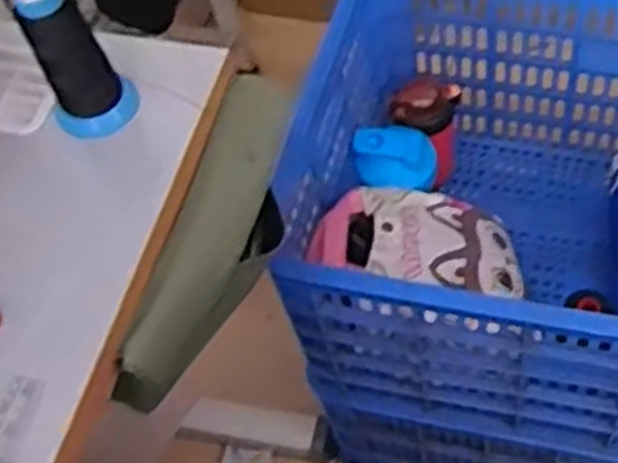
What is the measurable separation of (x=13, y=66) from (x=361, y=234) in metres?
0.39

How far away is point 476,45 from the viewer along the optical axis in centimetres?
101.8

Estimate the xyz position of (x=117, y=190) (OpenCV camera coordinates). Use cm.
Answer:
(-15.2, -3.3, 72.7)

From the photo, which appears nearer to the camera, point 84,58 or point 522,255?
point 84,58

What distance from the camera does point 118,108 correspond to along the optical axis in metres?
0.67

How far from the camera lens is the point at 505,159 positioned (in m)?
1.15

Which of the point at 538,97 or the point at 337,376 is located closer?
the point at 337,376

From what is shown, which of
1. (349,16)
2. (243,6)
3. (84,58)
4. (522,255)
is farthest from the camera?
(243,6)

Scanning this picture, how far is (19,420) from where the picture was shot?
1.849 feet

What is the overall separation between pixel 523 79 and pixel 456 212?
0.20 m

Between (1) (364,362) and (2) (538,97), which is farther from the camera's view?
(2) (538,97)

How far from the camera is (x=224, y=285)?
643mm

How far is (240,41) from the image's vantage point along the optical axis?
5.137 feet

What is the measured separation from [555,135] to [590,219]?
116 mm

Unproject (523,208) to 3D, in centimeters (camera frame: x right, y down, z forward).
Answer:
(27.0, -2.9, 110.3)

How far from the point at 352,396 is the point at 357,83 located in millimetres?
348

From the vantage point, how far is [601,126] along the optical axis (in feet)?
3.49

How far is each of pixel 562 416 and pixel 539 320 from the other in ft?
0.66

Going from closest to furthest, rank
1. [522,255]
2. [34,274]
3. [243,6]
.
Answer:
[34,274] < [522,255] < [243,6]

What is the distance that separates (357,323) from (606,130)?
44.7cm

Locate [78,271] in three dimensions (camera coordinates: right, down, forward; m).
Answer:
(-0.185, 0.032, 0.741)

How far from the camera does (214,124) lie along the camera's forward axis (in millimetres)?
680

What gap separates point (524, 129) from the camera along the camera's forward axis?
43.64 inches
